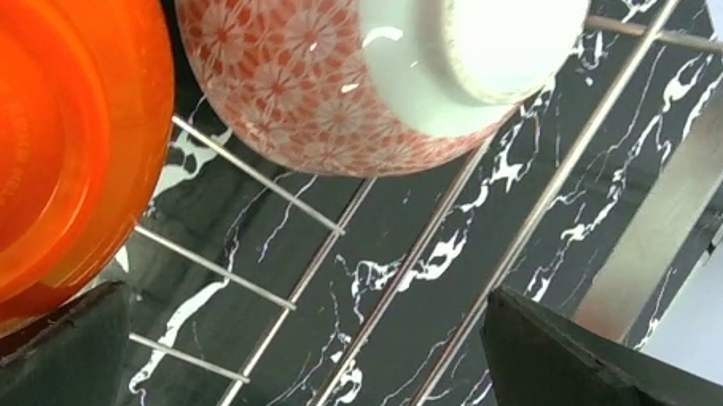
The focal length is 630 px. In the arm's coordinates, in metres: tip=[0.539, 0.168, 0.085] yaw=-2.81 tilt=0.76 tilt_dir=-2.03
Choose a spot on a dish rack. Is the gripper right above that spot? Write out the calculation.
Dish rack: at (239, 378)
Spot straight below the gripper: (180, 214)
Offset right in the picture ≈ 0.019 m
Offset up in the picture ≈ -0.072 m
Picture right, in the arm's axes = (cos(yaw), sin(yaw)) = (cos(-2.81), sin(-2.81)) = (-0.946, -0.326)
Picture up, in the arm's axes = (-sin(yaw), cos(yaw)) = (0.326, -0.946)
Move = offset right · picture right + offset up · picture up = 0.019 · (-0.946, -0.326) + (-0.072) · (0.326, -0.946) = (-0.041, 0.062) m
Target = tip + move = (0.539, 0.168) + (-0.041, 0.062) = (0.498, 0.230) m
Length of the move = √((-0.041)² + 0.062²) = 0.074 m
Lined up (within 0.02 m)? 0.074 ≥ 0.02, so no
